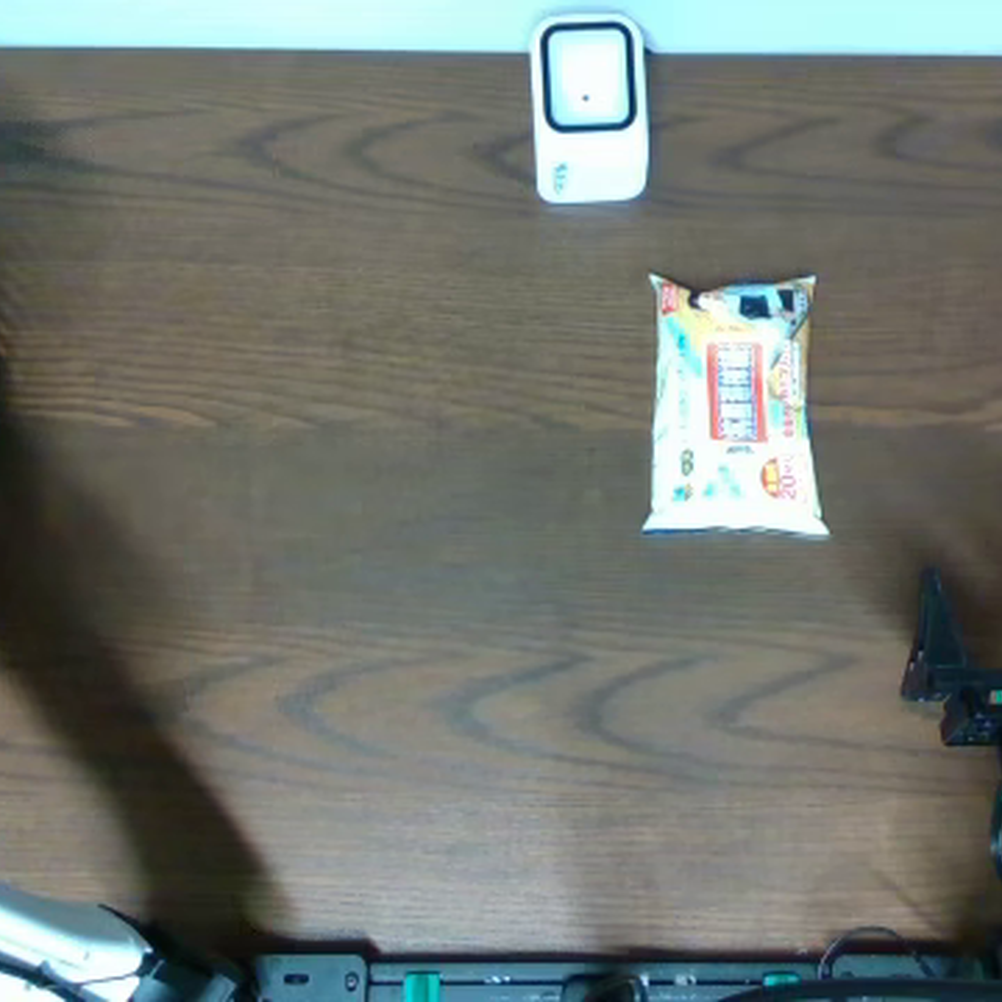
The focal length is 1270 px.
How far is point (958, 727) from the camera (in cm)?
71.7
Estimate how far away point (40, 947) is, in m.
0.61
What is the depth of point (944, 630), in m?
0.72
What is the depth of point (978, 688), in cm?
69.5
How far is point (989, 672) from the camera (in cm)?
69.9
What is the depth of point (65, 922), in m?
0.67
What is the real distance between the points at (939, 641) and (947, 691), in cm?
3.1
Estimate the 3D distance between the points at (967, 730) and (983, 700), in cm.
3.5
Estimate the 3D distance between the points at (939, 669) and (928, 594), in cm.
7.0
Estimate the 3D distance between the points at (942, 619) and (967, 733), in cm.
6.7
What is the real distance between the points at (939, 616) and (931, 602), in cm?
2.1
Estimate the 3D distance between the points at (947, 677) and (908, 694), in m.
0.05
